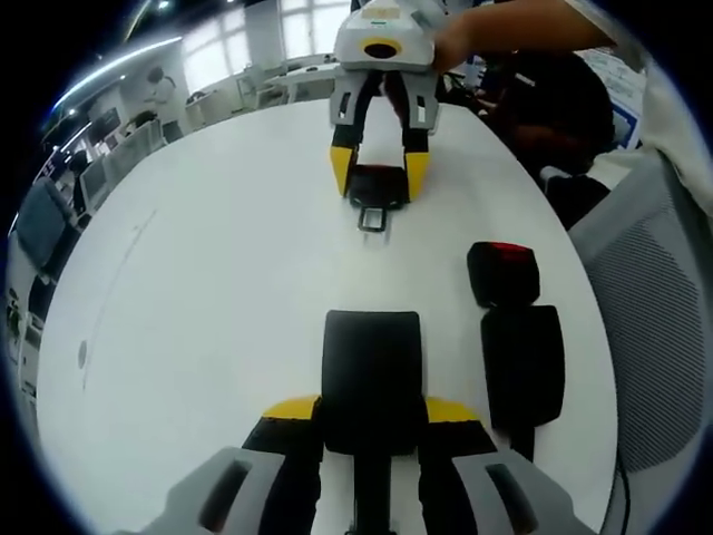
Which one is deeper in the image, the surface at <283, 175> or the surface at <314, 115>?
the surface at <314, 115>
Which one is deeper in the image, the surface at <468, 128> or the surface at <261, 362>?
the surface at <468, 128>
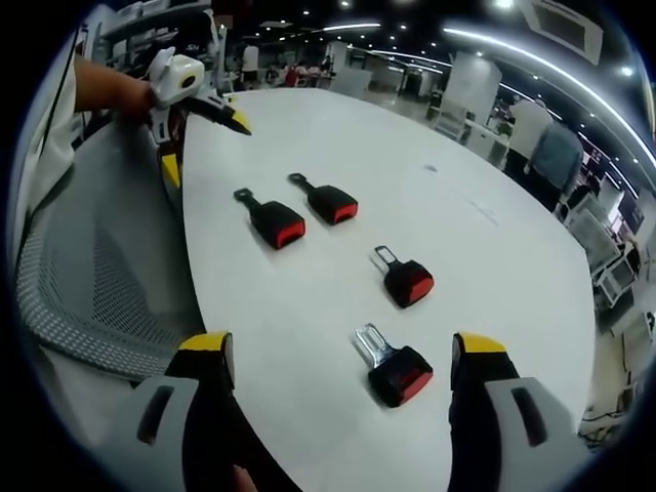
Which one is deeper in the image, the surface at <221, 217> or the surface at <367, 291>?
the surface at <221, 217>
Which one is deeper in the image, the surface at <186, 189> or the surface at <436, 81>?
the surface at <436, 81>
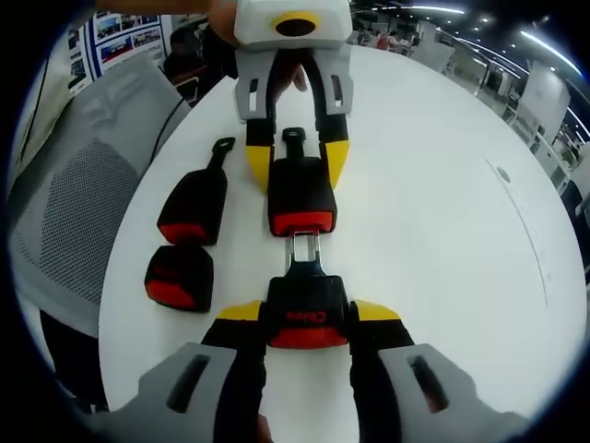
Which one is deeper in the image, the surface at <444, 97> or the surface at <255, 310>?
the surface at <444, 97>
Which one is deeper in the image, the surface at <241, 132> or the surface at <351, 223>?
the surface at <241, 132>
